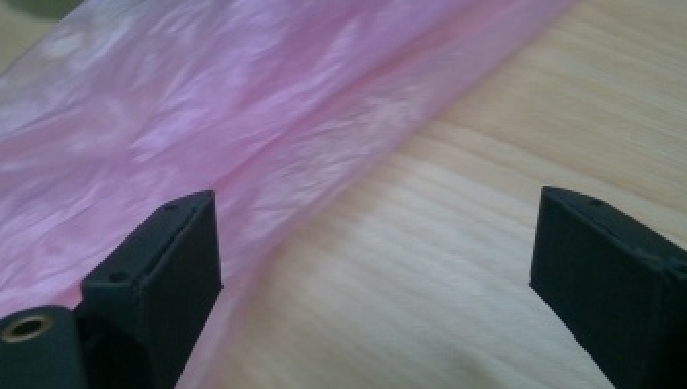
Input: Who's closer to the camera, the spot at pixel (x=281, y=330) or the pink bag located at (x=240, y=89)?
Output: the spot at pixel (x=281, y=330)
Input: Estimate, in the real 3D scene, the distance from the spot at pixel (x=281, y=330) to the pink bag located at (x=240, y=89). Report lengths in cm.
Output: 10.3 centimetres
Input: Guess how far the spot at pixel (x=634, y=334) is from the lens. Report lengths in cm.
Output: 6.9 centimetres
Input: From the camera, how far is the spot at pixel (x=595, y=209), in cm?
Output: 8.4 centimetres
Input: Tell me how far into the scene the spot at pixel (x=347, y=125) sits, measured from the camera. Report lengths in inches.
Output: 6.8 inches
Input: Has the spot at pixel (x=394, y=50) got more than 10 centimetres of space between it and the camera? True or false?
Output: true
